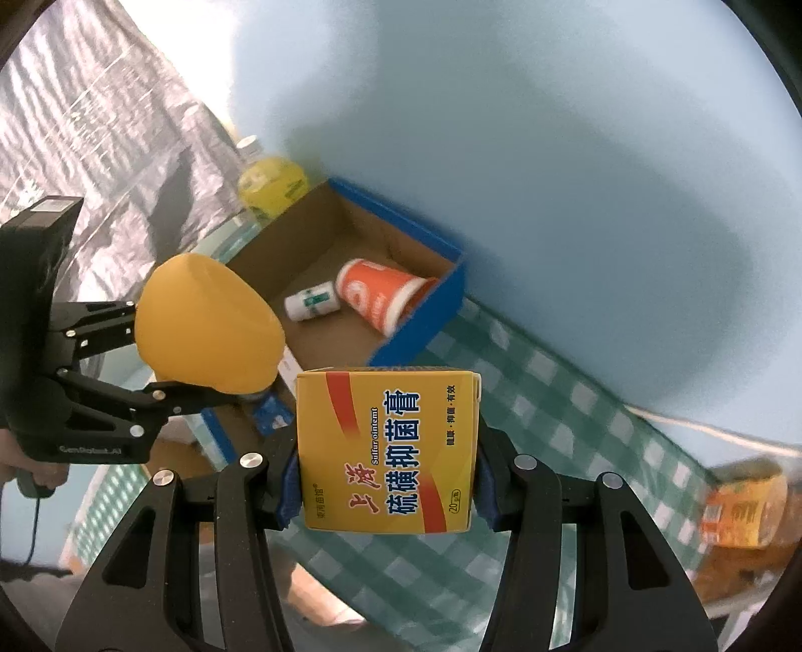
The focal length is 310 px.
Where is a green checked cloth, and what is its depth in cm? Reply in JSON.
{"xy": [551, 431], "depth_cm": 34.3}
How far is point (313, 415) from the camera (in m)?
0.085
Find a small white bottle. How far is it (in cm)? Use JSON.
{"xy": [311, 300], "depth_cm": 38.8}
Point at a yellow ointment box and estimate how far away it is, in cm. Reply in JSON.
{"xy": [386, 451], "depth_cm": 8.4}
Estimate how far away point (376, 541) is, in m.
0.275
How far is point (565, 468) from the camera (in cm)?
32.1
